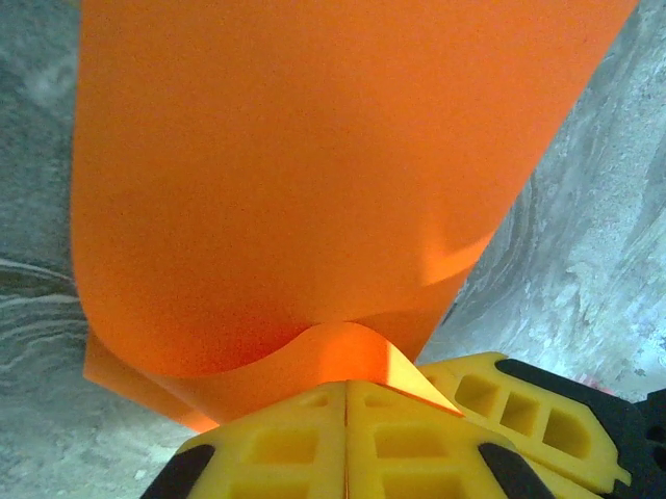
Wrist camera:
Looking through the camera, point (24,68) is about 44 mm away.
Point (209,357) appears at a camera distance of 80 mm.
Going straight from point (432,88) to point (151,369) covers 75 mm.
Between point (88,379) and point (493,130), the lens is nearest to point (88,379).
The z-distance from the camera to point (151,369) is 74 mm.
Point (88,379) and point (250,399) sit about 28 mm from each other.
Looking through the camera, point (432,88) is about 79 mm away.
